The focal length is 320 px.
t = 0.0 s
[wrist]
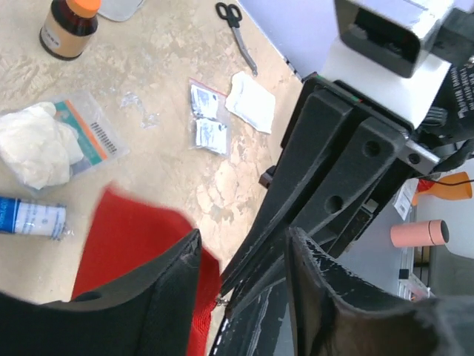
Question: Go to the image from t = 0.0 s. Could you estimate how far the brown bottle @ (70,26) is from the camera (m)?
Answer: Close to 0.352 m.

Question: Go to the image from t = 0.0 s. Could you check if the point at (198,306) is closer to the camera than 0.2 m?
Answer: Yep.

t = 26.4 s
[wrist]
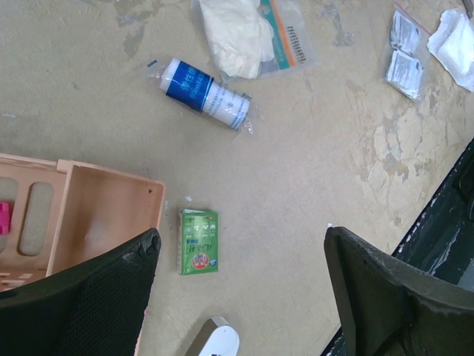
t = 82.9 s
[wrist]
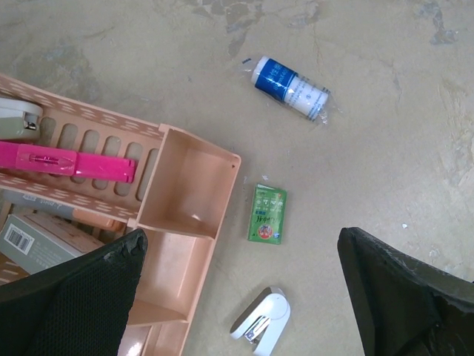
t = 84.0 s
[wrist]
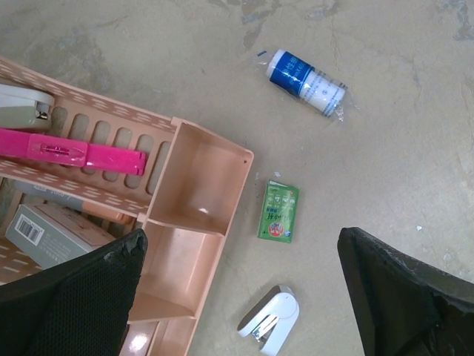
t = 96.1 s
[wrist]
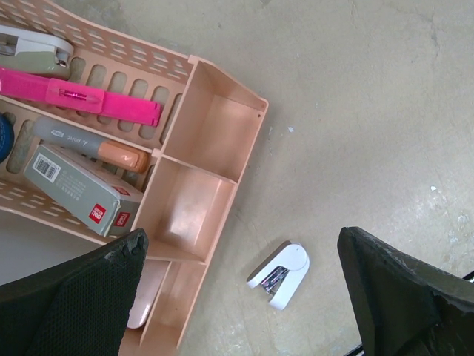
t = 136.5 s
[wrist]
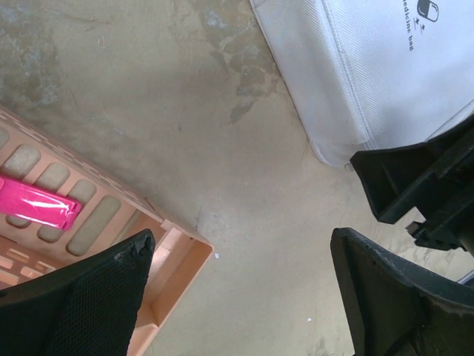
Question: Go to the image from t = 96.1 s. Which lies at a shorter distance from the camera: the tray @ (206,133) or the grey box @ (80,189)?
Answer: The grey box, I think.

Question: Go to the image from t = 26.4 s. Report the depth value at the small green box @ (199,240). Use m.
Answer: Around 0.291 m.

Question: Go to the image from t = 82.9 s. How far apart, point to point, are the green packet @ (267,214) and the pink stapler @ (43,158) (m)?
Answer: 0.224 m

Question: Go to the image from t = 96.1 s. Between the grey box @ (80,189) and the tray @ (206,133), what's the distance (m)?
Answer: Estimated: 0.130 m.

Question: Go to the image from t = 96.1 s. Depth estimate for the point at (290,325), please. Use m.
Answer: Depth: 0.326 m.

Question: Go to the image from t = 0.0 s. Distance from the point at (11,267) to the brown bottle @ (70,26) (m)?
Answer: approx 0.253 m

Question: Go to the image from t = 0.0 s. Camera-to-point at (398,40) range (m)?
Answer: Somewhere near 0.126 m.

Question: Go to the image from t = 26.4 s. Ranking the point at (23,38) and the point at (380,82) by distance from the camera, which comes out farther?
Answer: The point at (380,82) is farther.

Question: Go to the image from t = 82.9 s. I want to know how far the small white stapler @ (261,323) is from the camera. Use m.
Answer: Its depth is about 0.310 m.

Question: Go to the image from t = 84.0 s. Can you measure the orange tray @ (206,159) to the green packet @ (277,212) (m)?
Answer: That's roughly 0.093 m.

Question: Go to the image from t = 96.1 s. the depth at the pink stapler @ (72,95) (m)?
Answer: It's 0.319 m away.

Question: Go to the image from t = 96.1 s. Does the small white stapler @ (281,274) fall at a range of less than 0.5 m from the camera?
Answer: Yep.

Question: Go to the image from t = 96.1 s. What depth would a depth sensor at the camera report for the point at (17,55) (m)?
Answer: I'd estimate 0.325 m.

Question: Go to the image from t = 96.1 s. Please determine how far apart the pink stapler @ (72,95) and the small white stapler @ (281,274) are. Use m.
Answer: My estimate is 0.266 m.

